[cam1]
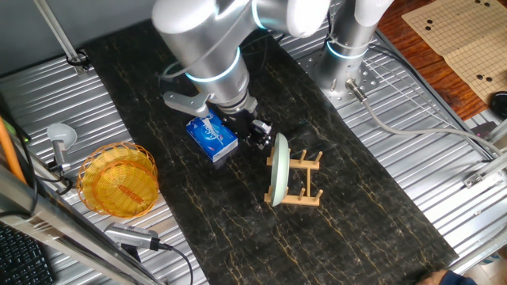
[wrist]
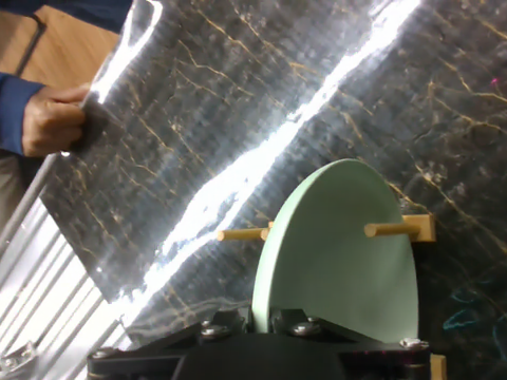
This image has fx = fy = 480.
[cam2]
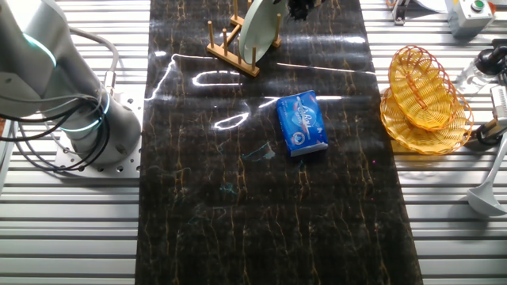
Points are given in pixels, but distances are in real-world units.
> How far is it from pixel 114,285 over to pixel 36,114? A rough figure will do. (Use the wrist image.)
23 cm
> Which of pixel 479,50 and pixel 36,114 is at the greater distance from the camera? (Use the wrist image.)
pixel 36,114
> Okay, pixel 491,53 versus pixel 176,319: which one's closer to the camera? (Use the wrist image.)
pixel 491,53
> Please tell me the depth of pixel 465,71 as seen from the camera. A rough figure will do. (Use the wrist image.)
38 cm
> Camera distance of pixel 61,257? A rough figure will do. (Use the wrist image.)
68 cm
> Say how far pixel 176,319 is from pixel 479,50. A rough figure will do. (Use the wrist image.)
42 cm
